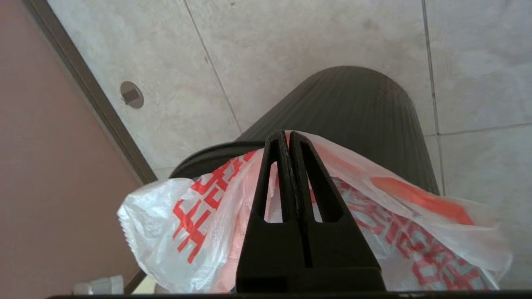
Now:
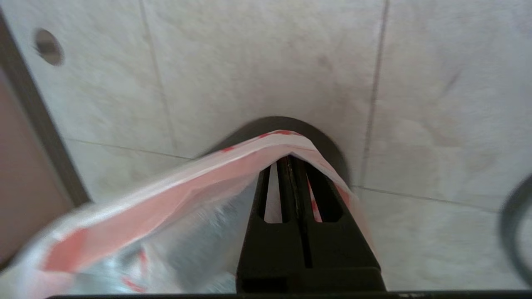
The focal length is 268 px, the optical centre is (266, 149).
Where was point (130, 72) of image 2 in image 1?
[198, 93]
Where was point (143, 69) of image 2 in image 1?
[209, 87]
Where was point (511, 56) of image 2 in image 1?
out of view
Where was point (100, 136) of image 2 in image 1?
[182, 158]
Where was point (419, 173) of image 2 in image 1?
[497, 101]
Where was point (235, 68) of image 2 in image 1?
[288, 59]
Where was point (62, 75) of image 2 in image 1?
[145, 114]
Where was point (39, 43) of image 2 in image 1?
[124, 94]
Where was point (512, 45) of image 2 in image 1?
out of view
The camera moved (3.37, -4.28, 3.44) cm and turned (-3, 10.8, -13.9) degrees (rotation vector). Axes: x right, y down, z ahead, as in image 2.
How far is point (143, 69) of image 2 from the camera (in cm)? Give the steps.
In image 1: (209, 87)
Lens distortion: small
Corrected for the turn = (209, 87) rotated by (3, -10.8, 13.9) degrees = (173, 49)
Parallax in x = 173 − 143 = 30 px
Pixels from centre = 173 − 266 = -93 px
Depth = (focal length × move right − pixels from centre × move ahead) ÷ parallax = (268 × 3.37 − (-93) × 3.44) ÷ 30 = (903.16 − (-319.92)) ÷ 30 = 1223.08 ÷ 30 = 40.8 cm
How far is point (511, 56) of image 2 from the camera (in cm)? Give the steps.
In image 1: out of view, so can't triangulate
Depth by eye ≈ 23.8 cm
